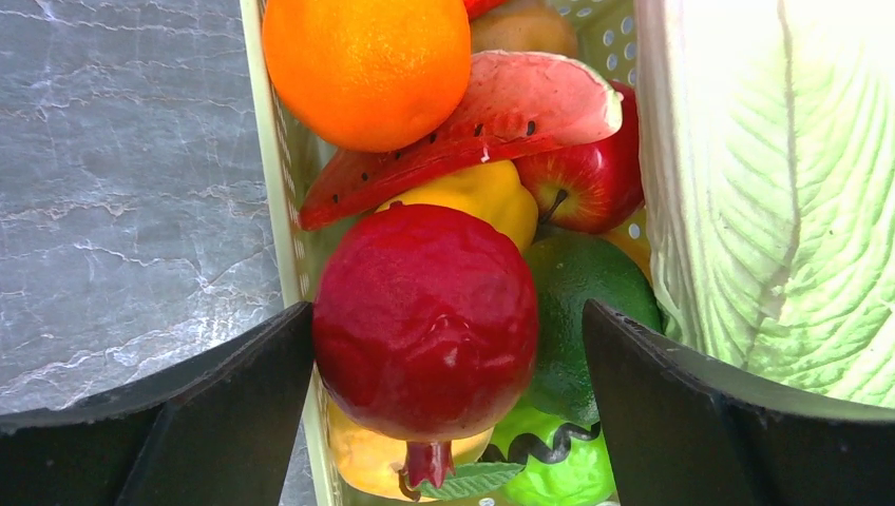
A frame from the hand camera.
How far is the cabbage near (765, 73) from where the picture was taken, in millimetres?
Approximately 135 millimetres

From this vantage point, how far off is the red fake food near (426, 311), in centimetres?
Approximately 11.6 centimetres

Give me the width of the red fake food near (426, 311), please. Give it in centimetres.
Approximately 6.7 centimetres

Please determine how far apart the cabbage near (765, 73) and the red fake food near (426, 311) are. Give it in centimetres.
Approximately 12.3 centimetres

